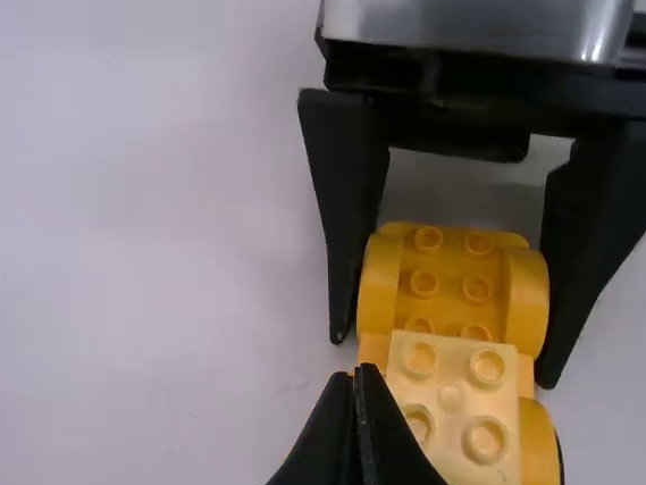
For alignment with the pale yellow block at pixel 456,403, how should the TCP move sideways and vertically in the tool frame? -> Right: 1.0 inches, down: 0.4 inches
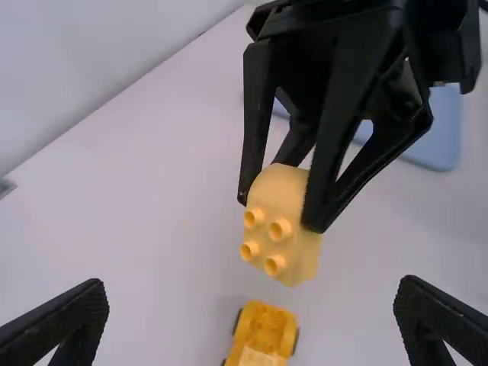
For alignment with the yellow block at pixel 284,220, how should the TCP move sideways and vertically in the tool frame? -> Right: 0.5 inches, up: 0.4 inches
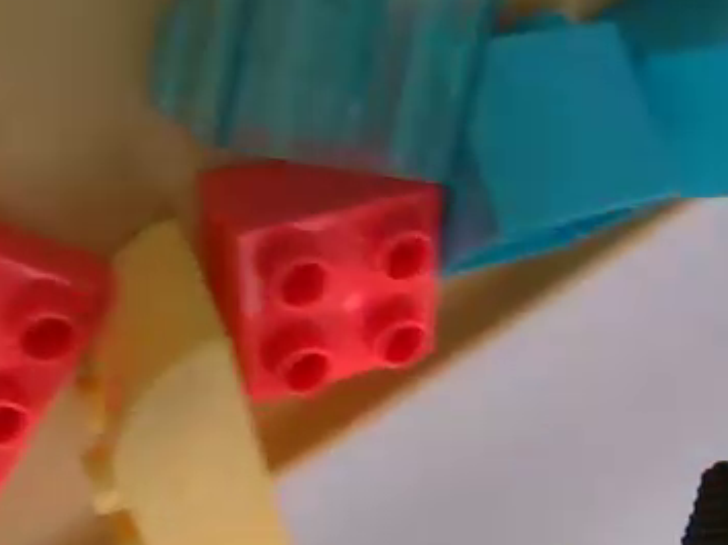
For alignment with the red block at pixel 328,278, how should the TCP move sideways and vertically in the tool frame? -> Right: 0.1 inches, up: 0.5 inches
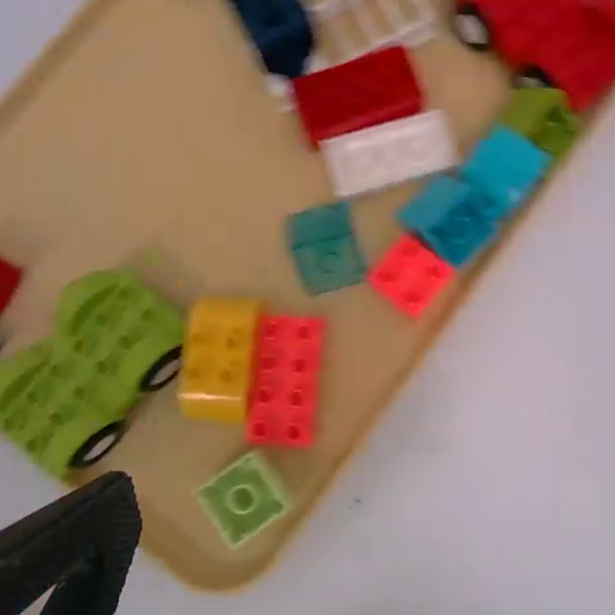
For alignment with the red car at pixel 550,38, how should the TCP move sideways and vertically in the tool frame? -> Right: 3.3 inches, up: 3.3 inches
